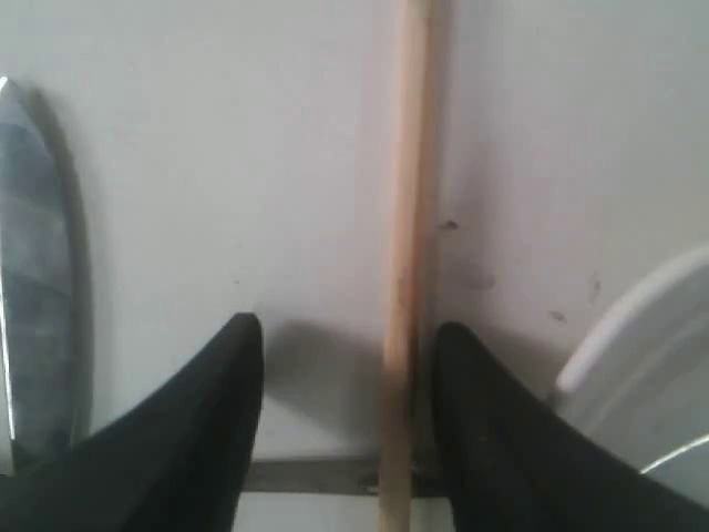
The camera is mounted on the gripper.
<question>Point to the wooden chopstick. Answer "unknown" if you can't see it.</question>
<answer>(x=406, y=222)</answer>
